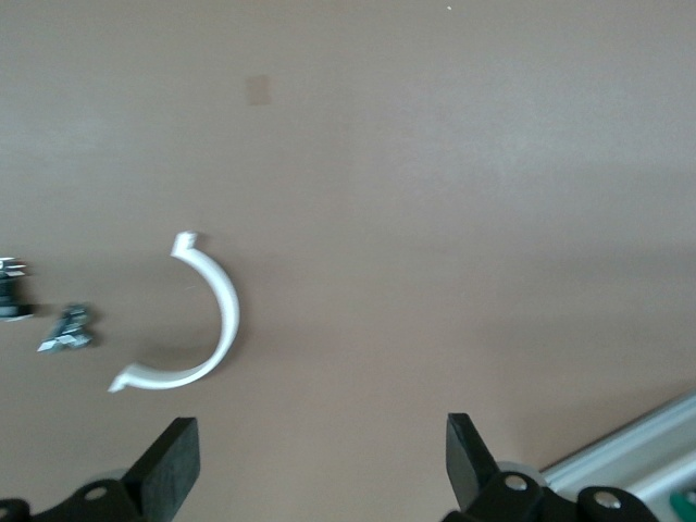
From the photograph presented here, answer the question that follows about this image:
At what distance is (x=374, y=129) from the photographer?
1.480ft

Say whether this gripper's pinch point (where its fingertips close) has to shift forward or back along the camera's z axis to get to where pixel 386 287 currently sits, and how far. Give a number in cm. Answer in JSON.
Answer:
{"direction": "forward", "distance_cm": 31.8}

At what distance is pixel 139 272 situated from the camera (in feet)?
1.524

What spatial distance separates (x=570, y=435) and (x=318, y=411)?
0.319m

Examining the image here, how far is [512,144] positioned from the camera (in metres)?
0.461

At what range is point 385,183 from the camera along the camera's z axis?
46.1 cm

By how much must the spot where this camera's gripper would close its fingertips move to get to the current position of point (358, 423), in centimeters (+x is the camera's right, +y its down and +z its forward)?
(1.9, 12.9, 34.6)

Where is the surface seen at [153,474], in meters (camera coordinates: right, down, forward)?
(-0.055, 0.058, 0.116)

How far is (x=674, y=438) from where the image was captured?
49.2cm

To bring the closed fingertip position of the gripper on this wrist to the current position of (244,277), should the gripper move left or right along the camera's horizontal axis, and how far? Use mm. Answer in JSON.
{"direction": "left", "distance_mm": 110}

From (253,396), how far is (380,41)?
41.8 centimetres

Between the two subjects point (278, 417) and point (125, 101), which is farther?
point (278, 417)

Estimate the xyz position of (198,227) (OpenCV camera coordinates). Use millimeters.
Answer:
(-167, -41, 459)

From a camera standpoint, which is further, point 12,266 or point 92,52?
point 12,266

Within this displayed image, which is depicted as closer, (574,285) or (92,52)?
(92,52)

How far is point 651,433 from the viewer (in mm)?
503

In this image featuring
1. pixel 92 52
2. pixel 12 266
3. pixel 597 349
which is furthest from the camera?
pixel 597 349

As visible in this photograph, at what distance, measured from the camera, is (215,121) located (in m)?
0.441

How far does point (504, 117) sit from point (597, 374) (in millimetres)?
330

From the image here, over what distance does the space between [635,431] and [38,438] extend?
0.715m

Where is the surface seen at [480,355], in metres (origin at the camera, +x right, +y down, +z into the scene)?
(0.154, 0.107, 0.502)

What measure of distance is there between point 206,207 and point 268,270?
0.095 meters

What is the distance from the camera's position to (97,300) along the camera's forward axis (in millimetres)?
467

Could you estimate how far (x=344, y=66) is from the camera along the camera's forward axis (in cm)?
43.8

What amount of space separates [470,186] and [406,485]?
376mm

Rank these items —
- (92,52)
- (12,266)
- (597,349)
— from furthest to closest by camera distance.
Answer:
(597,349)
(12,266)
(92,52)

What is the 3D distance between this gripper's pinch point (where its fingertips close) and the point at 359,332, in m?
0.326
